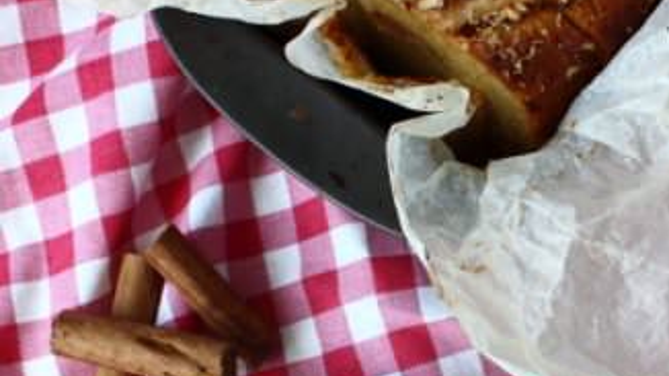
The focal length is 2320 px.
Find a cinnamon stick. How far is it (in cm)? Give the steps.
Location: (144, 350)
Endpoints: (52, 329), (234, 368)
Size in the image = √((234 − 52)² + (368 − 329)²) = 186 px
Actual size ≈ 4.4 cm
Depth = focal length × actual size / size in the image = 2320 × 4.4 / 186 = 54.9 cm
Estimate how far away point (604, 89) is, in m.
0.49
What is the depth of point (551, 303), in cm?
47.9
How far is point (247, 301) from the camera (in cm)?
55.9
